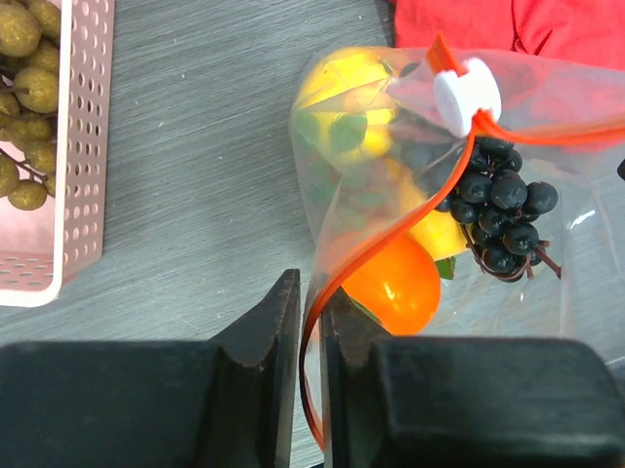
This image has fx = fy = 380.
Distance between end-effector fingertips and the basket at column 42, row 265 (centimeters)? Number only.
24.4
